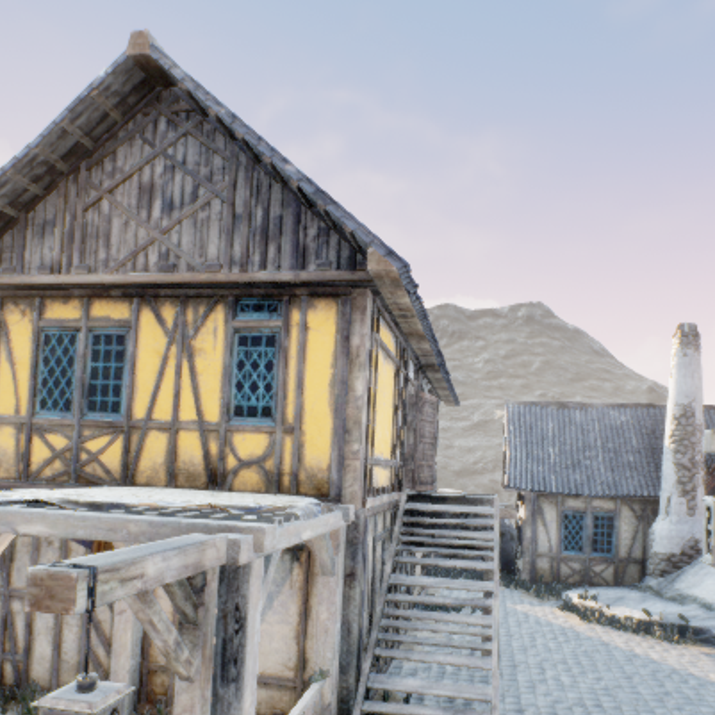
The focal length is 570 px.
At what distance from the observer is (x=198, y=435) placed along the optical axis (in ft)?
26.0

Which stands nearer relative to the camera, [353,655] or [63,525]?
[63,525]

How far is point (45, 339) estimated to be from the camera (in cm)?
876

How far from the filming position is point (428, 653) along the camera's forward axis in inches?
287

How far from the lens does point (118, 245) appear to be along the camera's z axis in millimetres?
8480

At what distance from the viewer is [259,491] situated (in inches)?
299

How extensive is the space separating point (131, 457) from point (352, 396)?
3.28 m

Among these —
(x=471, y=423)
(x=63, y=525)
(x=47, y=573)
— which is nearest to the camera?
(x=47, y=573)

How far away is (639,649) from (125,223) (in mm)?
12197

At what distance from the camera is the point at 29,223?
29.1 ft

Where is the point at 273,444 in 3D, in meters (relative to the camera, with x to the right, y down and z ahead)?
(-1.12, 1.21, 7.67)

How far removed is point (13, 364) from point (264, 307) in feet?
12.9

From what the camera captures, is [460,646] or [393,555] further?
[393,555]

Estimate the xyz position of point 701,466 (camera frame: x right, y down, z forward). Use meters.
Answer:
(9.73, 3.09, 15.32)

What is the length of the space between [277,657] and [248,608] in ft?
11.8

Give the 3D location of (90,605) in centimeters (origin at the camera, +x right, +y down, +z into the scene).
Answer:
(-123, 115, 257)

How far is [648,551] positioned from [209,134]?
52.3 ft

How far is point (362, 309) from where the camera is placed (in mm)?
7804

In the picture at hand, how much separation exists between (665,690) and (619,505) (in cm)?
851

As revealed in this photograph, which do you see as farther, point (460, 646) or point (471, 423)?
point (471, 423)

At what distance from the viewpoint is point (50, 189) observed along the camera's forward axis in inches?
348

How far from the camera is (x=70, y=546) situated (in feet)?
26.5

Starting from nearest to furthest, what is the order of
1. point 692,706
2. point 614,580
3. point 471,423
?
point 692,706, point 614,580, point 471,423
